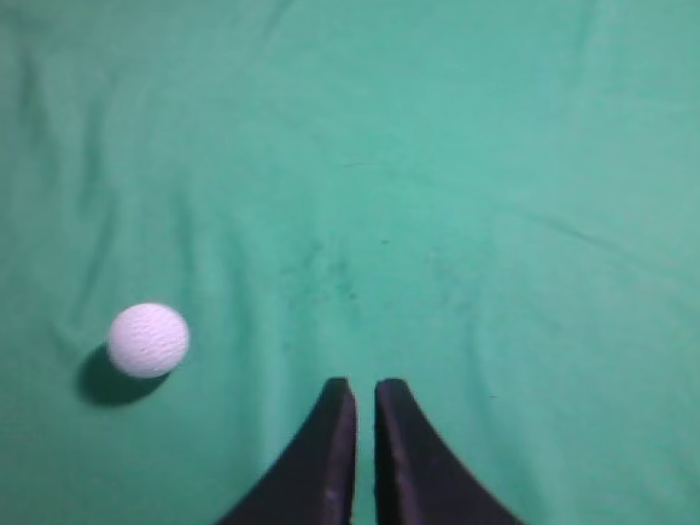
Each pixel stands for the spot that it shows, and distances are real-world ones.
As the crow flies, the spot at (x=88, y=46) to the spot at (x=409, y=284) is 0.312 m.
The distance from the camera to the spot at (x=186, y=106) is 0.430 m.
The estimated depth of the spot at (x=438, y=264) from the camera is 0.369 m.
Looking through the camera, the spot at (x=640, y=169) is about 0.403 m away.
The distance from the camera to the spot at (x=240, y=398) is 0.331 m.
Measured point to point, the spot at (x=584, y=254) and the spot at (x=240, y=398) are 0.227 m apart.
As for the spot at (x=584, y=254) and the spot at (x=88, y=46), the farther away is the spot at (x=88, y=46).
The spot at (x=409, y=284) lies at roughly 0.363 m from the camera.
